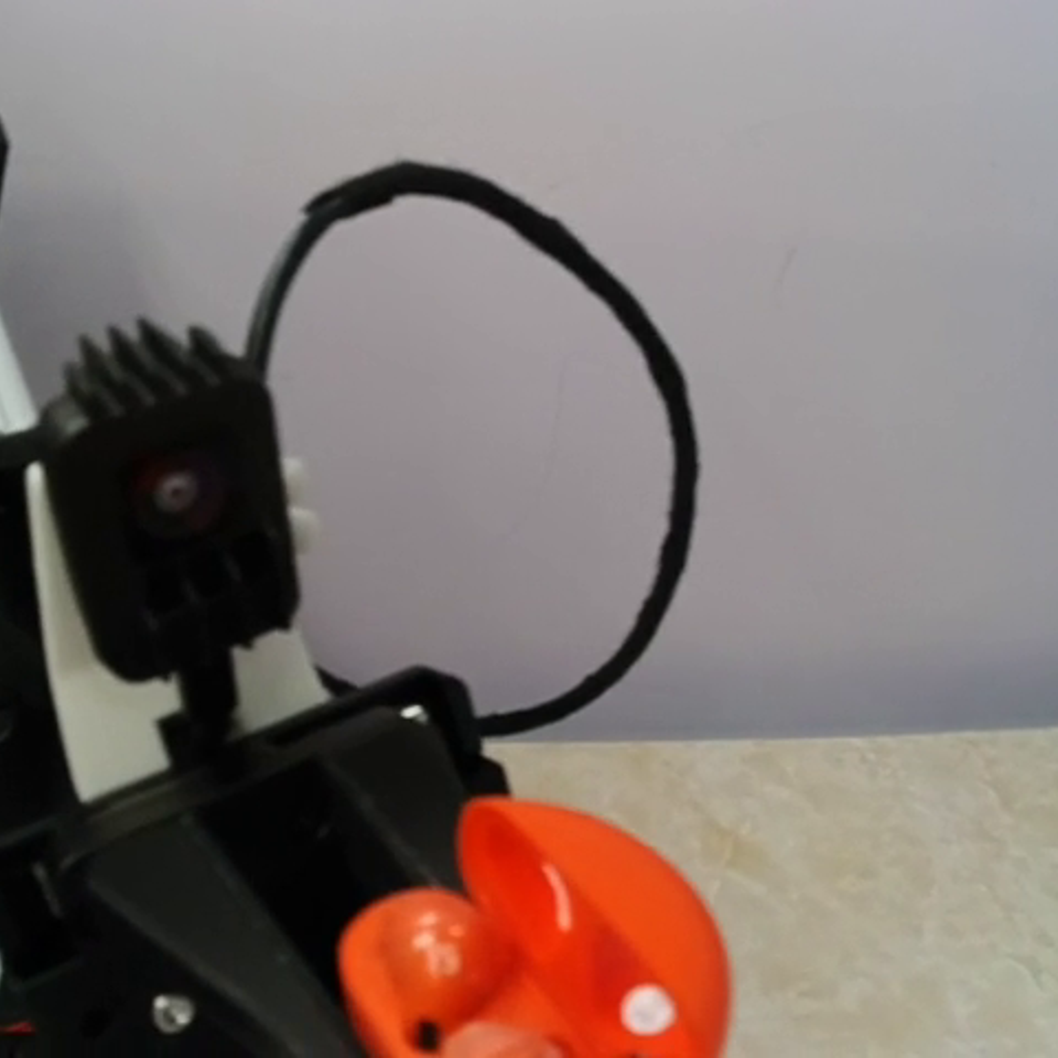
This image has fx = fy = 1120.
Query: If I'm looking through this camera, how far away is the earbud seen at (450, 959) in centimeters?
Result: 13
